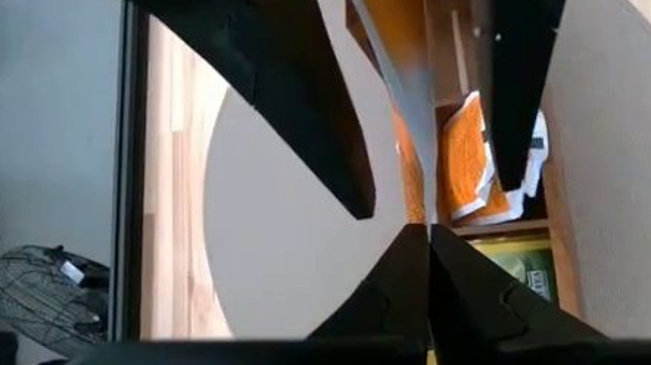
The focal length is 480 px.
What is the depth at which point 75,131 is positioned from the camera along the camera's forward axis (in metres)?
2.068

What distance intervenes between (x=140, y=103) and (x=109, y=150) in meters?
1.572

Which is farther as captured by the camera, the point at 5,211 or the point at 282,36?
the point at 5,211

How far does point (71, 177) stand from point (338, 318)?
2.237 meters

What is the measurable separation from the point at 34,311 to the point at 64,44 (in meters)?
1.352

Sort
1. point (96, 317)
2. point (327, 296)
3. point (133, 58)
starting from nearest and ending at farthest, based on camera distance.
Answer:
point (327, 296), point (133, 58), point (96, 317)

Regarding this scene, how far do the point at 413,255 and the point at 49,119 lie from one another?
242.4 cm

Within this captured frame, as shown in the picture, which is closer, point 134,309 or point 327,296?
point 327,296

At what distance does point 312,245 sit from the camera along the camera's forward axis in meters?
0.378

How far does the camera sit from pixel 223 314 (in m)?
0.423

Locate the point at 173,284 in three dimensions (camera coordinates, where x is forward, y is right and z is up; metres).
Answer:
(0.459, -0.137, -0.093)

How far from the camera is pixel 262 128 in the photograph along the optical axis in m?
0.414

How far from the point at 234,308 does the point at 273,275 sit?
49mm

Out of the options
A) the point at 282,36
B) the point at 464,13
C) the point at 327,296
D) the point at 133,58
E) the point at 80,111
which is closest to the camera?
the point at 282,36

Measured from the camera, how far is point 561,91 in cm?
28.4

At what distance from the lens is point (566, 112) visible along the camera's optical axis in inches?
11.10

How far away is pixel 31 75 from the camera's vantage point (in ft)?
7.514

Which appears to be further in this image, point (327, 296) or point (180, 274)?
point (180, 274)

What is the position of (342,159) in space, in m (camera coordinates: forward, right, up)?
(0.095, 0.004, 0.005)

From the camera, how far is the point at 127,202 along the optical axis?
0.484 metres

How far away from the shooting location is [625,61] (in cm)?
26.5

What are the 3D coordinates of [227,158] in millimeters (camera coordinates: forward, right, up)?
(434, -85, 22)

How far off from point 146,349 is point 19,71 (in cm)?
274.0
